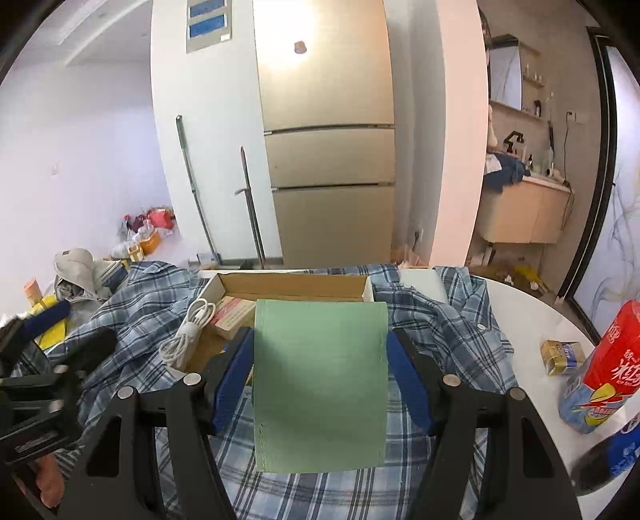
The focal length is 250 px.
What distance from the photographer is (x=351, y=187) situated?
0.975 meters

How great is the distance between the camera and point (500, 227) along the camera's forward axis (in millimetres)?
1083

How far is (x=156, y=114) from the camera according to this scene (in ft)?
3.870

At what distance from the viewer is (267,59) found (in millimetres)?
681

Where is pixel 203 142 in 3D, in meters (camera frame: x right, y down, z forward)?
(-0.751, -0.814, 1.324)

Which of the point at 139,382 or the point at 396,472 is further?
the point at 139,382

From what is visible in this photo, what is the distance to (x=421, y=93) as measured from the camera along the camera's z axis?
1.004 m

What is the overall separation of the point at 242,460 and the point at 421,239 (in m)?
1.401

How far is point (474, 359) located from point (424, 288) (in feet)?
0.616

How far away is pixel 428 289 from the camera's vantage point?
387 mm

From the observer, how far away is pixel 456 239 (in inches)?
45.93

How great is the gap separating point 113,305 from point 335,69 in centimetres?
99.6

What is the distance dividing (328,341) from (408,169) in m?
1.550

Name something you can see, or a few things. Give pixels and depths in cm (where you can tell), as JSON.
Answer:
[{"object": "folded green cloth", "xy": [320, 384], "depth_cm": 10.9}, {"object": "blue plaid shirt", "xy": [303, 492]}, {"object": "small yellow carton", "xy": [560, 356]}, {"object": "open cardboard box", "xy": [292, 281], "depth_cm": 36.6}, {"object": "white table", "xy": [532, 316]}, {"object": "red-labelled bottle", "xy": [600, 372]}]

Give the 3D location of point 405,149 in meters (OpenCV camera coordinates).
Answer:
(0.535, -0.731, 1.329)

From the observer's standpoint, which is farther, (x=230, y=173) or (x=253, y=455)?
(x=230, y=173)

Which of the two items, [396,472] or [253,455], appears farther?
[253,455]

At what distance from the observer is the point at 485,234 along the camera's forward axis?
3.831ft
